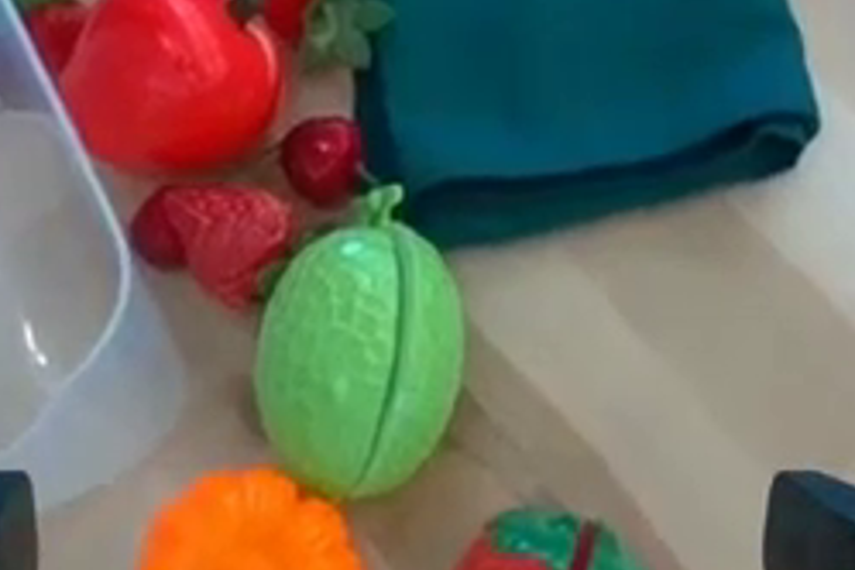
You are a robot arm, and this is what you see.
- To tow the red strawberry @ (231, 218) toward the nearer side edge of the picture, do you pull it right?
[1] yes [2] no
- [2]
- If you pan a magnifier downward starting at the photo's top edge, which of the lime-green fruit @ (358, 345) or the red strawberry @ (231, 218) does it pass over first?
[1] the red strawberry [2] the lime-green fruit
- [1]
